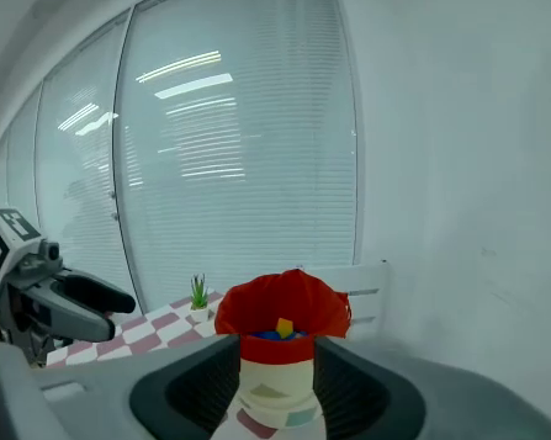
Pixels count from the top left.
Depth of the spot at pixel x=245, y=280 from the viewer (cm)? No need to be exact. Leave out the unit.
Answer:
77
Does the camera see the spot at pixel x=148, y=291 from a shorter distance than the spot at pixel x=324, y=344? (Y/N)
Answer:
N
Which would the camera see as farther away: the spot at pixel x=291, y=125 or the spot at pixel x=328, y=399?
Answer:
spot at pixel x=291, y=125
Is the gap between the camera and the spot at pixel x=238, y=168 smaller than 43 cm? (Y/N)
Answer:
N
Between the spot at pixel x=328, y=399 and the spot at pixel x=148, y=291, how far is it (cm)? No need to be exact. Leave out the unit.
Answer:
109
Distance from camera to the spot at pixel x=408, y=285: does it exceed 100 cm? (Y/N)
Answer:
N
